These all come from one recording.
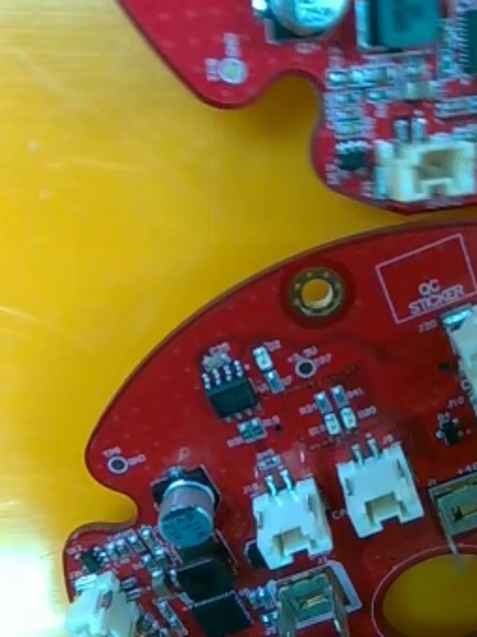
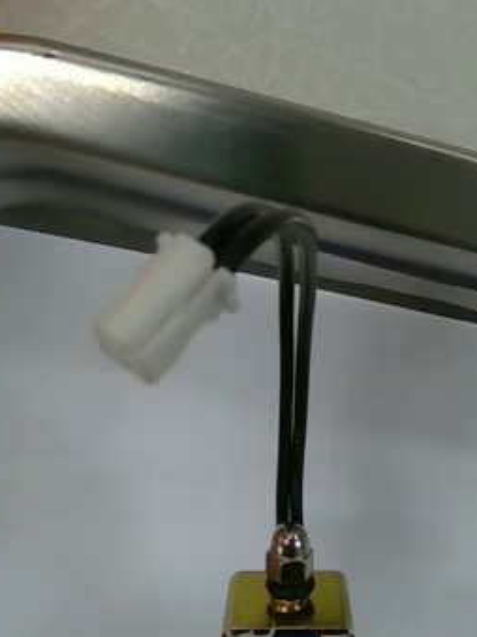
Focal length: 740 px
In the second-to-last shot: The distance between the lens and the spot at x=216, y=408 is 8.9 centimetres.
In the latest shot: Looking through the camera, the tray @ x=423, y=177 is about 9.4 centimetres away.
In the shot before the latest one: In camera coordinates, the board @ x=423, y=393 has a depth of 8.9 centimetres.
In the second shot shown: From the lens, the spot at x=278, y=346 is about 12.8 centimetres away.
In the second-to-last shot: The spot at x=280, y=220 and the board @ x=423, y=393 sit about 2.7 centimetres from each other.
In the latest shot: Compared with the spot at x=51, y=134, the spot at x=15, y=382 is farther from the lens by 3.4 centimetres.
